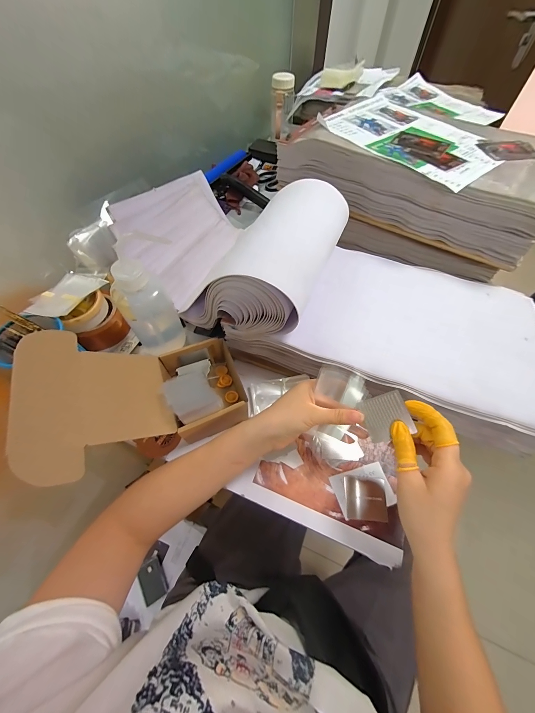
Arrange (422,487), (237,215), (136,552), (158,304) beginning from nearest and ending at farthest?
1. (422,487)
2. (136,552)
3. (158,304)
4. (237,215)

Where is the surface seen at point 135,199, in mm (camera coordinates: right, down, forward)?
(-228, -270, 469)

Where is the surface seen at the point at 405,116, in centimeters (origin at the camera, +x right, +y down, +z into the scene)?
(27.7, -48.1, 54.4)

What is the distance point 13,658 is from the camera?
0.191m

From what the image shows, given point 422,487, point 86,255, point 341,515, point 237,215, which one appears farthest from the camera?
point 237,215

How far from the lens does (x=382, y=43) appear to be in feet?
5.213

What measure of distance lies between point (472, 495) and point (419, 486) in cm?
103.8

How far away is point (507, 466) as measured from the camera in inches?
38.33

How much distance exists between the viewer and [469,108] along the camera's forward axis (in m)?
0.700

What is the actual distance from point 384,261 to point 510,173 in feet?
0.682

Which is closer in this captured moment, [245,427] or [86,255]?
[245,427]

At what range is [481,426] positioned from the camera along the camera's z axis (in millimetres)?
368

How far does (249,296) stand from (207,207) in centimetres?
36.8

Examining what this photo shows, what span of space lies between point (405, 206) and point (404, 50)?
1.942m

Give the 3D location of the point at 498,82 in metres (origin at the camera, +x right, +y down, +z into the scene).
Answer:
(0.887, -1.055, 1.044)

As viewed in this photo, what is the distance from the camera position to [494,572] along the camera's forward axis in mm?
885

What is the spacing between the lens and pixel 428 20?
1.451m

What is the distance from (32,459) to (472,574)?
129.1cm

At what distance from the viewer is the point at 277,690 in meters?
0.250

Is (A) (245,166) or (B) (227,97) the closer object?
(A) (245,166)

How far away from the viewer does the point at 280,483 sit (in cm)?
36.9

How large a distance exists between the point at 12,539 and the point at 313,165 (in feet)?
4.291

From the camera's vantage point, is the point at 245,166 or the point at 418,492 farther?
the point at 245,166
